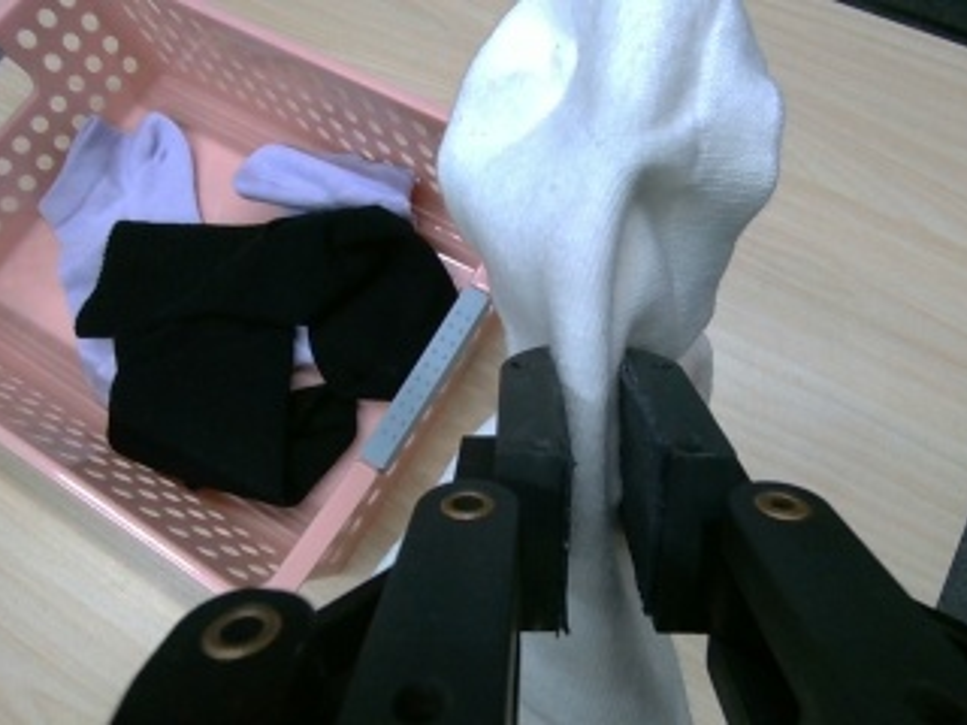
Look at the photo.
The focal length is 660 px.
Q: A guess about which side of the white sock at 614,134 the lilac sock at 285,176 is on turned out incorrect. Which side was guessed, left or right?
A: Right.
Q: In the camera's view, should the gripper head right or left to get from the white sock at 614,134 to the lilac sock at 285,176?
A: Left.
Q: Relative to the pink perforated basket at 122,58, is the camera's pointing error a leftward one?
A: No.
